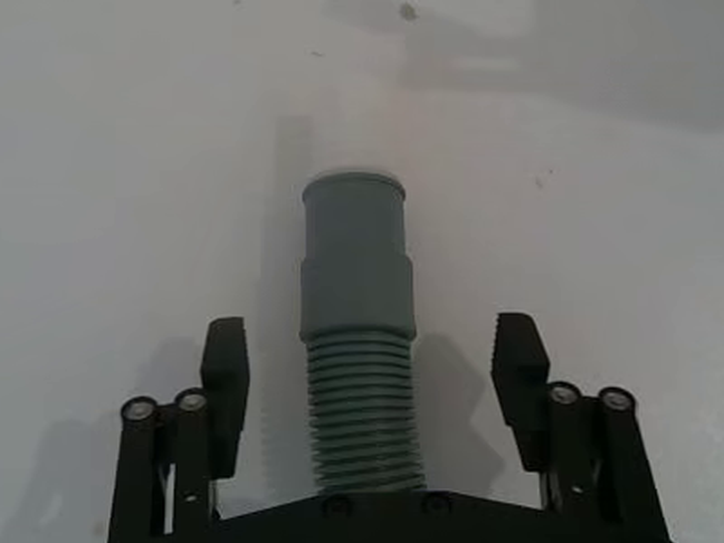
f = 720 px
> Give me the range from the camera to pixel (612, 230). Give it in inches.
7.9 inches from the camera.
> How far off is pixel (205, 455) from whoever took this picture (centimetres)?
The depth is 13.1 centimetres.
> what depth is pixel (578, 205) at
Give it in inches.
Looks like 7.9 inches.
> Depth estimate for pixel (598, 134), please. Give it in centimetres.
About 21.1 centimetres from the camera.
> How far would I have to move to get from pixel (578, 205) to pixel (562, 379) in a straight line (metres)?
I'd say 0.051 metres.
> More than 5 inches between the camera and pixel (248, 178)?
Yes
